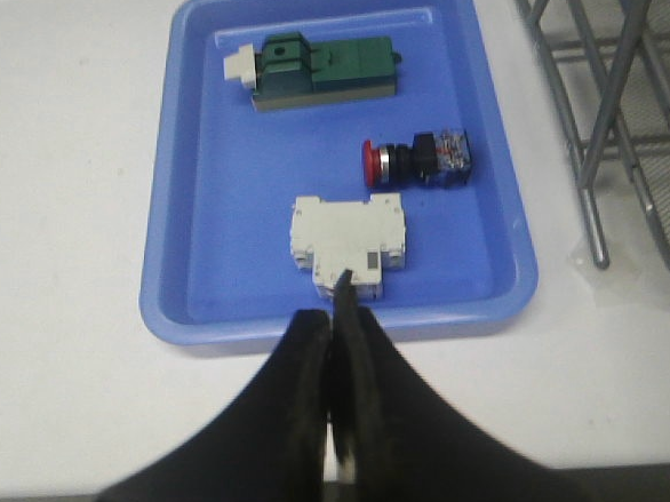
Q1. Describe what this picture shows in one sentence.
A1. A blue tray on a white surface holds a green device, a part with a red button and a white block-shaped part, with a dark gripper at the bottom and a metal wire rack at the upper right.

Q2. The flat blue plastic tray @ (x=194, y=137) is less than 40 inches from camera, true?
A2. yep

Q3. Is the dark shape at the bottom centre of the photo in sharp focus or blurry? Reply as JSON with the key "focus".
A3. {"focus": "blurry"}

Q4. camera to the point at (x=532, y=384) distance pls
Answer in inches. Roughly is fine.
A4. Somewhere near 14 inches.

